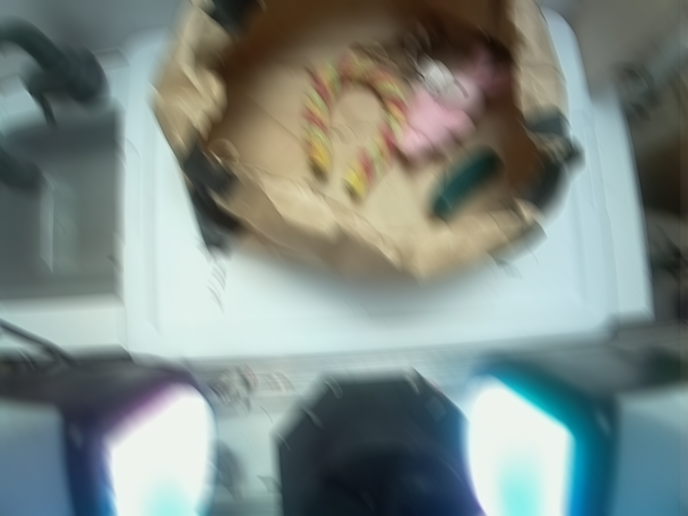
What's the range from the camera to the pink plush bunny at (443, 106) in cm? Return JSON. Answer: {"value_cm": 25.9}
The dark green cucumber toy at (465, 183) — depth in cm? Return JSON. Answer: {"value_cm": 25.1}
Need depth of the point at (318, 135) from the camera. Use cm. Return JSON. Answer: {"value_cm": 27.1}
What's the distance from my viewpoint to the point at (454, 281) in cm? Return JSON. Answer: {"value_cm": 28.3}
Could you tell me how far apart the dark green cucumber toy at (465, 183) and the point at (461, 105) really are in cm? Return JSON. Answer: {"value_cm": 5.8}
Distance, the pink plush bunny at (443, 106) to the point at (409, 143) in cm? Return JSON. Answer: {"value_cm": 3.6}
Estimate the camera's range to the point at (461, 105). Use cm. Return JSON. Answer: {"value_cm": 25.4}
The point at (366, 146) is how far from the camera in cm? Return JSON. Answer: {"value_cm": 27.7}
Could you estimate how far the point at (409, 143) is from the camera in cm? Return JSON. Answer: {"value_cm": 26.3}
